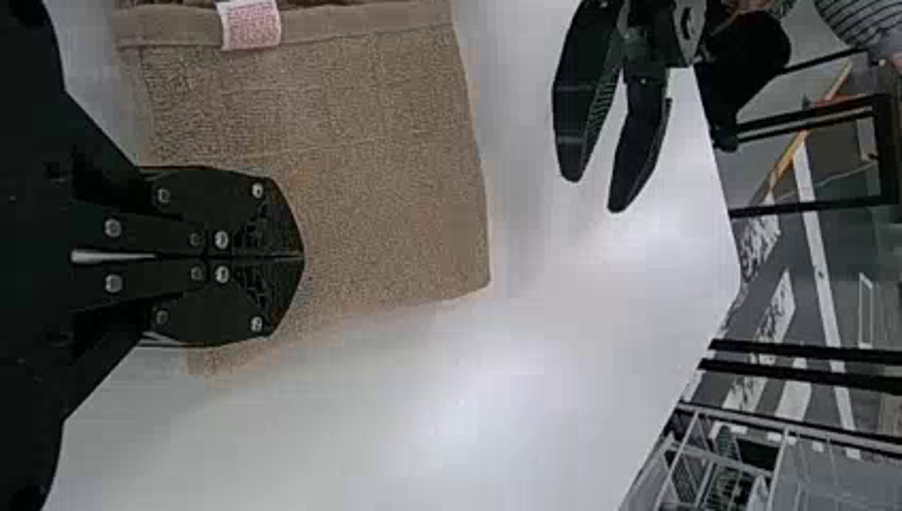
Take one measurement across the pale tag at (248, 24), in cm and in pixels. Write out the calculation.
Real size ≈ 2.8 cm
Endpoints: (222, 27), (279, 21)
Size in the image = √((279 − 222)² + (27 − 21)²) = 57 px
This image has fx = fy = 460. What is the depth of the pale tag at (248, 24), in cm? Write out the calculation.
Depth = focal length × real size ÷ size in the image = 460 × 2.8 ÷ 57 = 22.6 cm
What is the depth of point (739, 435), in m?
2.285
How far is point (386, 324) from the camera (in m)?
0.301
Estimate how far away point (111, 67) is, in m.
0.207
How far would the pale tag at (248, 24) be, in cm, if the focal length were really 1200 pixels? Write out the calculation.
Depth = focal length × real size ÷ size in the image = 1200 × 2.8 ÷ 57 = 58.9 cm
